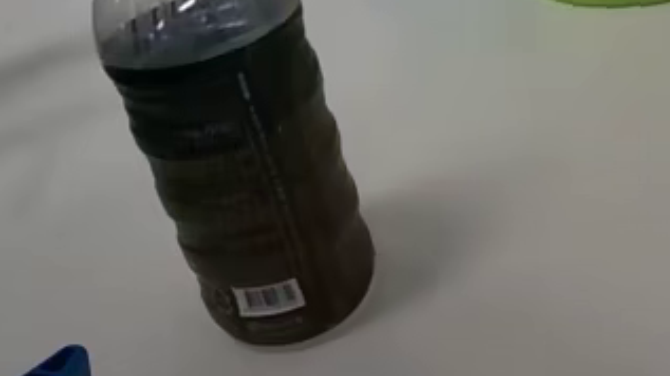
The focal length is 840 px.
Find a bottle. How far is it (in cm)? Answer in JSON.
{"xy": [212, 58], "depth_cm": 24.9}
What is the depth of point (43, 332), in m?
0.35
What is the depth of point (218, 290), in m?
0.30
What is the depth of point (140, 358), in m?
0.32
